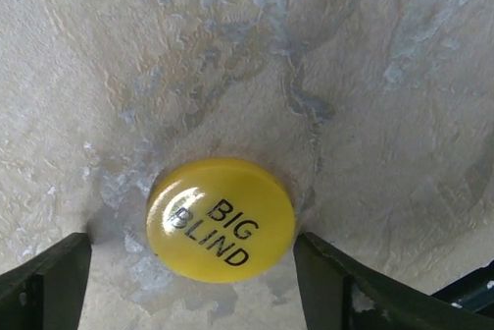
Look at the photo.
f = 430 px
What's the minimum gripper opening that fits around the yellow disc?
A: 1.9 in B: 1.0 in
A
